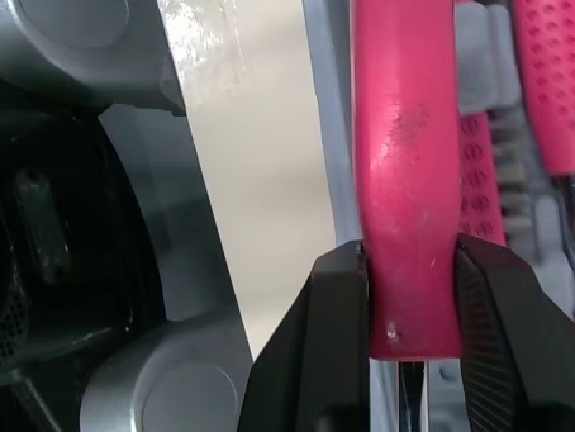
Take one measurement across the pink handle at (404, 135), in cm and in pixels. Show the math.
Actual size: about 1.9 cm
Opposite edges: (354, 137), (458, 134)
Size in the image = sqrt((458 - 354)^2 + (137 - 134)^2) = 104 px
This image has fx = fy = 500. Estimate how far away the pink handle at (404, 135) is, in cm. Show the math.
Distance = focal length * actual size / size in the image = 500 * 1.9 / 104 = 9.1 cm
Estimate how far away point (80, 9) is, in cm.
28.5
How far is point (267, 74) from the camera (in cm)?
17.0
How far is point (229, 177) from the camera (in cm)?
17.8
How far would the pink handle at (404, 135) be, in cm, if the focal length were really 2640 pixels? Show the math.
Distance = focal length * actual size / size in the image = 2640 * 1.9 / 104 = 48.2 cm
